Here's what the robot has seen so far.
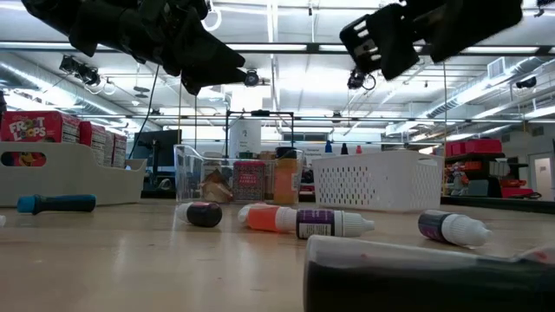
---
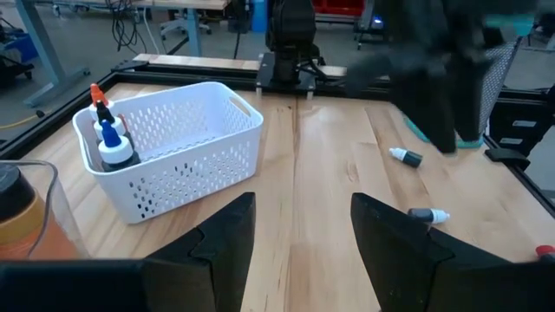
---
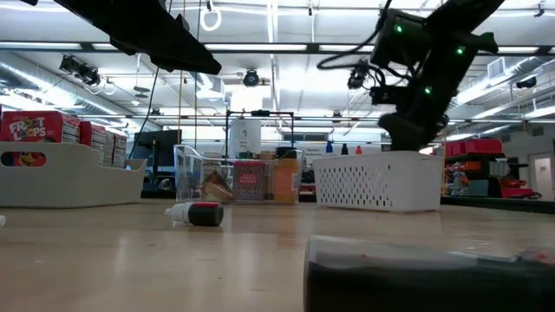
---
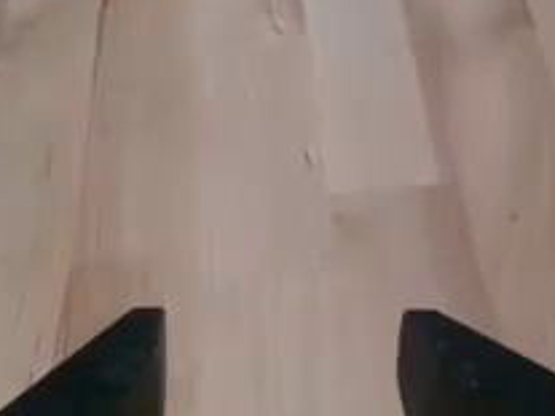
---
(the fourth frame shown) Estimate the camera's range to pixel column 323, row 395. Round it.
27 cm
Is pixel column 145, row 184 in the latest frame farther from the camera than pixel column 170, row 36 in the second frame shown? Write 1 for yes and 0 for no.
0
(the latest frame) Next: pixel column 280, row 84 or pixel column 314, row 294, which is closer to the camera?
pixel column 314, row 294
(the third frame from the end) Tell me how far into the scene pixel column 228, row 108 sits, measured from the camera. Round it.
39 cm
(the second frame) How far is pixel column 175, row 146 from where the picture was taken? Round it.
43 cm
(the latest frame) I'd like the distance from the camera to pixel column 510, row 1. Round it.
37 cm
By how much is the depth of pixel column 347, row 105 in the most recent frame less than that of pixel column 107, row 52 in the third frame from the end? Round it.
266 cm
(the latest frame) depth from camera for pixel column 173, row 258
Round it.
30 cm
